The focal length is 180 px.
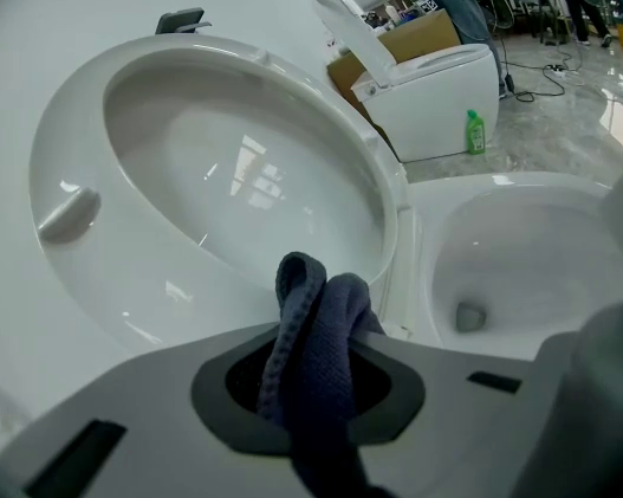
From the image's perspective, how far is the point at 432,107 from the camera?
1.833ft

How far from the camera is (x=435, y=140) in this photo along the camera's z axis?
2.273 ft

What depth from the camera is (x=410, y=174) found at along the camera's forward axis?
837mm

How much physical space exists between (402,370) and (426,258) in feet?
0.661

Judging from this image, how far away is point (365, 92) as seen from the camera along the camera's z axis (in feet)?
2.051

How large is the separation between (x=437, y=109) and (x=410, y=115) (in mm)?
127

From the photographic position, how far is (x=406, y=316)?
18.6 centimetres

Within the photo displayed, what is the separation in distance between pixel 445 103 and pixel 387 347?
3.136ft

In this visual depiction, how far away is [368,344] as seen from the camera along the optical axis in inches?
3.16

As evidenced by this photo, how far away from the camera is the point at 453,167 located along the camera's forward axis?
0.689 metres

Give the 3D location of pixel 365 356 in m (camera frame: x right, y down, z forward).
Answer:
(0.024, 0.047, 0.071)

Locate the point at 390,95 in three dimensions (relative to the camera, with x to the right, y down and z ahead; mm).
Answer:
(360, -669, 592)

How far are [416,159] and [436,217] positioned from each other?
0.860 meters

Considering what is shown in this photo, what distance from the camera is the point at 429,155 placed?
0.785m

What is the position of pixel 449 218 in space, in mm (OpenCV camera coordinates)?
(205, -42, 226)

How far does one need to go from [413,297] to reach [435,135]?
35.67 inches

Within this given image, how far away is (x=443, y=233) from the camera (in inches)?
9.01
